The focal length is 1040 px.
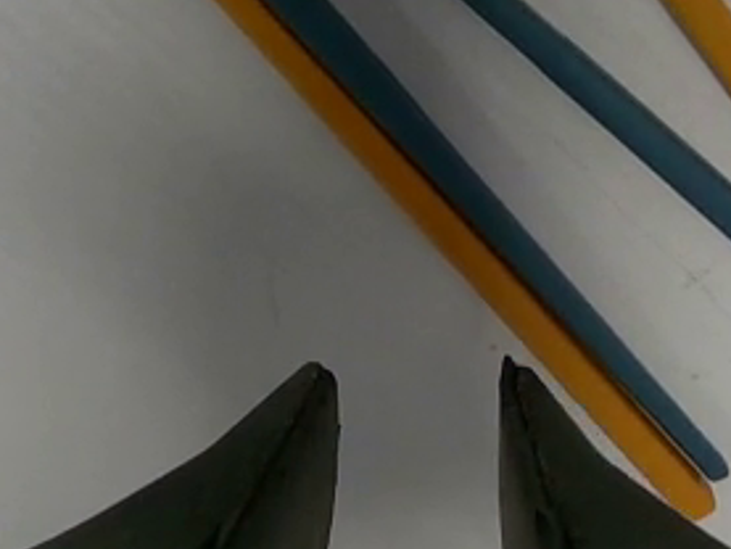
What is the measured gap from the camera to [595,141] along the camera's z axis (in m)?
0.15

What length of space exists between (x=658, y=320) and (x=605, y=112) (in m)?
0.04

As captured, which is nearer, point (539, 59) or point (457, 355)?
point (539, 59)

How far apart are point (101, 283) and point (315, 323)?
0.04 meters

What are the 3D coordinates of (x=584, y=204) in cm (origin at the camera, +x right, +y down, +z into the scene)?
(3.3, -1.1, 15.4)

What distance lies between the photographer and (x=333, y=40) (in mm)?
144

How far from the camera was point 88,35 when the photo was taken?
148mm

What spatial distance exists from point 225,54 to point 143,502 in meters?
0.07

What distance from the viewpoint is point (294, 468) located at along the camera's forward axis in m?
0.12

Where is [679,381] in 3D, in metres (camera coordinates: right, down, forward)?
(0.053, 0.018, 0.170)

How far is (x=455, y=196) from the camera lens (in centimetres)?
15.5

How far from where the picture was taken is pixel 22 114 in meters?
0.16

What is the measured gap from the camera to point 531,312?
164 mm

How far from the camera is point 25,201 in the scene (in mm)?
164

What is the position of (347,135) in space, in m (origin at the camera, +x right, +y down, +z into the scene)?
(-0.002, -0.020, 0.151)

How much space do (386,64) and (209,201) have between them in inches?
1.40

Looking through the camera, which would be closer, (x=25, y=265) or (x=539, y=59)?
(x=539, y=59)

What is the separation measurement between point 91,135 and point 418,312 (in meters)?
0.06

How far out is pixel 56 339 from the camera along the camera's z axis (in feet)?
0.58
